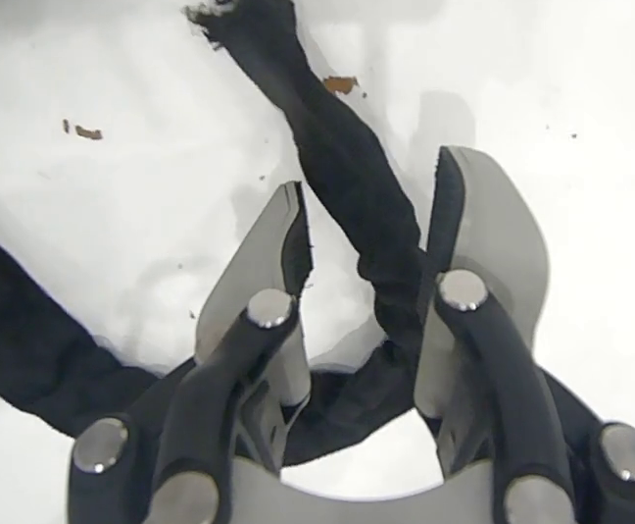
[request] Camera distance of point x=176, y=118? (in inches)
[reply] 5.7
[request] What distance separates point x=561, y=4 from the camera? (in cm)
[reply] 11.8
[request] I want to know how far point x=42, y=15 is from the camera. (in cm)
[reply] 13.0
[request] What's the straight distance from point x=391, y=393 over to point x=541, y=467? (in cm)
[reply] 11.9
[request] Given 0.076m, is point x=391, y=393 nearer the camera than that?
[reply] no
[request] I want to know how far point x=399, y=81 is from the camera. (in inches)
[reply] 5.3
